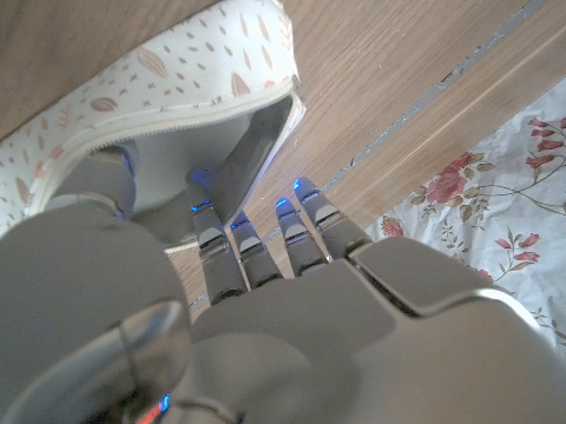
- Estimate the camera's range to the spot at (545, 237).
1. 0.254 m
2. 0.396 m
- 2
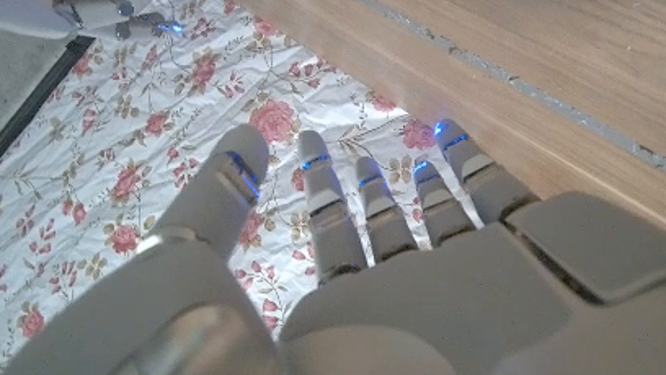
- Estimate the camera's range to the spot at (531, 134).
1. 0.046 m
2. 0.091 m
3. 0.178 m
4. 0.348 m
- 4
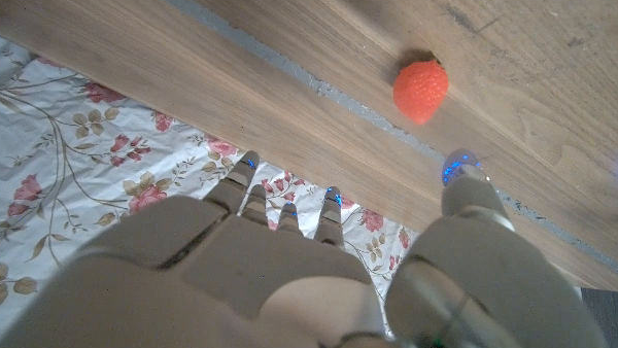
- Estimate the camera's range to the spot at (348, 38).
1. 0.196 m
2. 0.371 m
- 1
